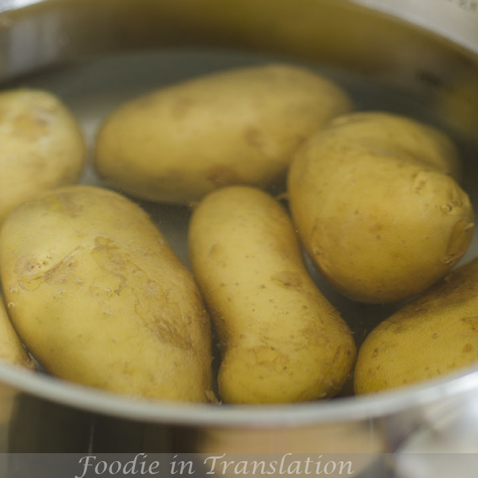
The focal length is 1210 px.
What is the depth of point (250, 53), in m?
0.382
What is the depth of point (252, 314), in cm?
28.7
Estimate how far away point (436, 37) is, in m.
0.364
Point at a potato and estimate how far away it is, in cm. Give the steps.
Pixel: (215, 132)
Edges: (97, 166), (343, 94)
Size in the image = sqrt((343 - 97)^2 + (166 - 94)^2) = 256 px
True size: about 7.2 cm
Distance = focal length * true size / size in the image = 1210 * 7.2 / 256 = 34.0 cm
